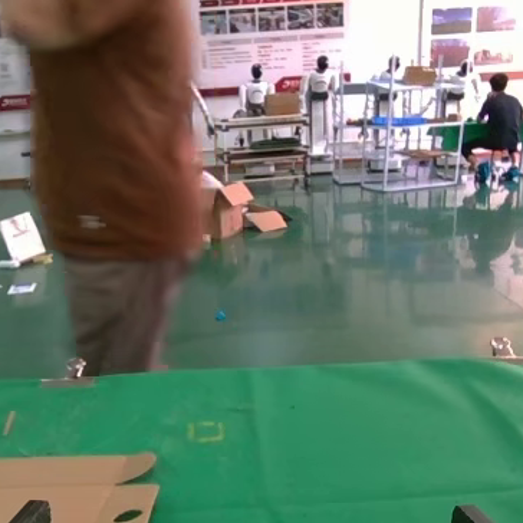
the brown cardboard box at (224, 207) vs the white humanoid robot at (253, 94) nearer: brown cardboard box
